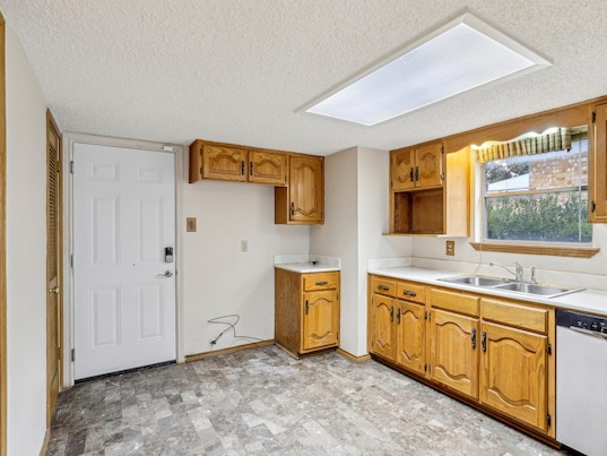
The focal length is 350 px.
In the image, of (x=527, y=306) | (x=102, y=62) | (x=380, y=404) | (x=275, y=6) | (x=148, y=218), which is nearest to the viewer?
(x=275, y=6)

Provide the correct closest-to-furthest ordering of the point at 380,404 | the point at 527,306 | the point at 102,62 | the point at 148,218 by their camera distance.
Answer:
1. the point at 102,62
2. the point at 527,306
3. the point at 380,404
4. the point at 148,218

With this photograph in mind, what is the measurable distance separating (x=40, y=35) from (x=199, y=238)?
90.0 inches

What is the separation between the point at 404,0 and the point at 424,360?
258cm

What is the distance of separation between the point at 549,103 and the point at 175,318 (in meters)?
3.51

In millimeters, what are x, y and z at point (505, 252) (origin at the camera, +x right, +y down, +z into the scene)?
(1681, 206, 2866)

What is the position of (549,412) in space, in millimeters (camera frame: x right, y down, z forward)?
(1454, 1085, 2035)

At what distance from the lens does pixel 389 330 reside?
3.23m

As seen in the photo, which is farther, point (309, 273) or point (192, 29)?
point (309, 273)

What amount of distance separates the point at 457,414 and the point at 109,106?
317 cm

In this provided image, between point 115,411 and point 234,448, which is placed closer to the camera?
point 234,448

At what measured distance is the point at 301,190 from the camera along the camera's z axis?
380 centimetres

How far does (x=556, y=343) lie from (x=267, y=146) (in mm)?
2753

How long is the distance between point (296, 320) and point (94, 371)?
1.82 m

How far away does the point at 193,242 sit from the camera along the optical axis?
3.57m

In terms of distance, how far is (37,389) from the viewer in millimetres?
1948

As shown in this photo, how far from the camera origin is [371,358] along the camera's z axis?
3.48 m

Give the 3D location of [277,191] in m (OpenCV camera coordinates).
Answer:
(-0.28, -0.40, 3.92)

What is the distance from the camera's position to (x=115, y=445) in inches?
87.0

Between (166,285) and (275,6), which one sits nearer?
(275,6)

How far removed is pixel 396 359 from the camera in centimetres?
315

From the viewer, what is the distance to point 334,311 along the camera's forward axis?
12.0 ft

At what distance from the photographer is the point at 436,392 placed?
2.78 m
